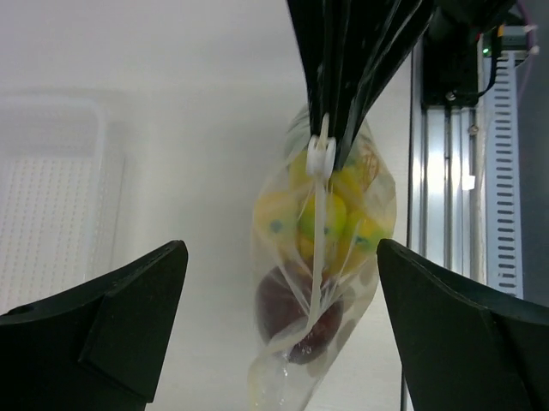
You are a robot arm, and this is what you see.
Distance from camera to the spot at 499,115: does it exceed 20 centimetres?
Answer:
Yes
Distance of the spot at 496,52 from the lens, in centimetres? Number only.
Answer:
43.9
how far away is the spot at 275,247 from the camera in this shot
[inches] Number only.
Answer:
8.2
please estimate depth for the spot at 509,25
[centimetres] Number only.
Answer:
44.8
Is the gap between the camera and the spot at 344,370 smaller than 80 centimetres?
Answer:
Yes
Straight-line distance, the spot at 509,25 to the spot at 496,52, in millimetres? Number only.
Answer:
48
